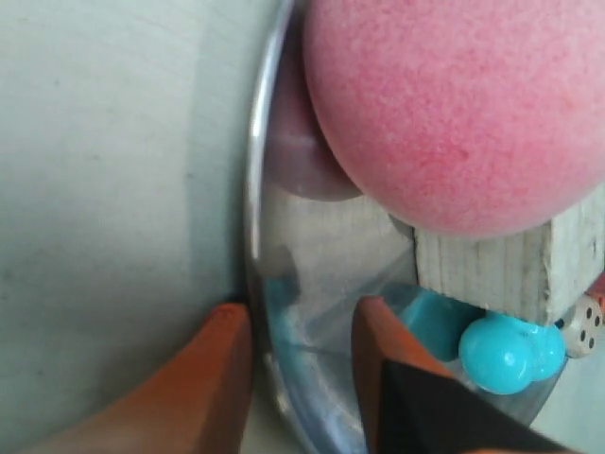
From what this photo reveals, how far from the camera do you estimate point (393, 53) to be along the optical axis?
9.0 centimetres

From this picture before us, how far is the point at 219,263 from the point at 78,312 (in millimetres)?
32

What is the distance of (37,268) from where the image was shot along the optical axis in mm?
89

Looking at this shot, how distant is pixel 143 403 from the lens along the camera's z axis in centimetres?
7.0

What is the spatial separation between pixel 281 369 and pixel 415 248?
6.4cm

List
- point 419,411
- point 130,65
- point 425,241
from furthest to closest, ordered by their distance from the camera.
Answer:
point 425,241, point 130,65, point 419,411

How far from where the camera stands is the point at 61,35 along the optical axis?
0.287ft

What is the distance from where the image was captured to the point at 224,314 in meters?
0.102

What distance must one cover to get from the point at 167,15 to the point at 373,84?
0.047 meters

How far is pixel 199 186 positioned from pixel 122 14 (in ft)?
0.128

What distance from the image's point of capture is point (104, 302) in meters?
0.098

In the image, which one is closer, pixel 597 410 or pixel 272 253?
pixel 272 253

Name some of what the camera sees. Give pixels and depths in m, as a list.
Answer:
- pink ball [463, 105]: 0.090 m

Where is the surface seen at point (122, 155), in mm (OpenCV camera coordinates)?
(-38, -11, 98)

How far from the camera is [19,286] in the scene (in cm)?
8.7

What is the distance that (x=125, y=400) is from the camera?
7.1 centimetres

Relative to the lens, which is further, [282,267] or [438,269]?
[438,269]

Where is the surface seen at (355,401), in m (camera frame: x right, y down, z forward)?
(0.016, 0.059, 0.141)
